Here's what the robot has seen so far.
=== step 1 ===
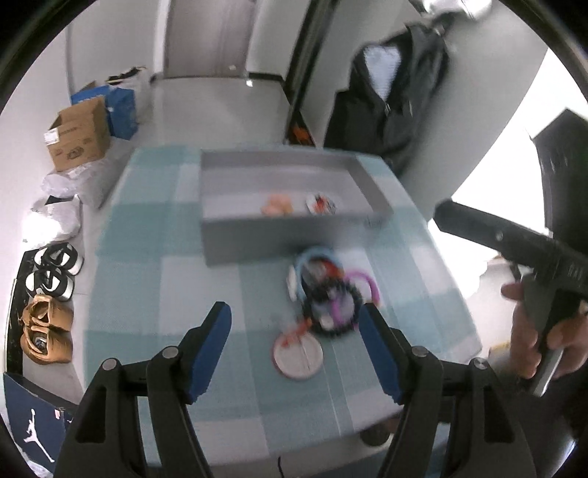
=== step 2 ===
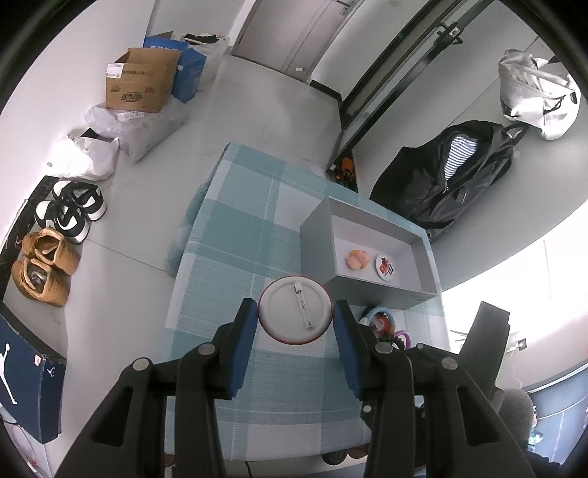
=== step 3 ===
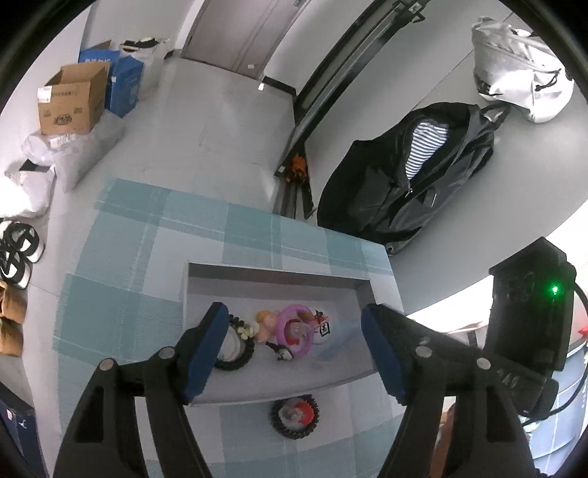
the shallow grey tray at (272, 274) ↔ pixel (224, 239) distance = 90 millimeters.
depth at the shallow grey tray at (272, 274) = 182 millimeters.
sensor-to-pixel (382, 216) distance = 429 millimeters.
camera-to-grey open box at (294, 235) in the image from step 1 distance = 196 millimeters.
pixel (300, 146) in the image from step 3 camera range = 897 millimeters.
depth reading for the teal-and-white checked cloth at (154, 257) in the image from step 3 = 188 millimeters.
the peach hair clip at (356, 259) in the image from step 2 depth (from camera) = 290 millimeters.
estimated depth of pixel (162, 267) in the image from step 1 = 184 millimeters.
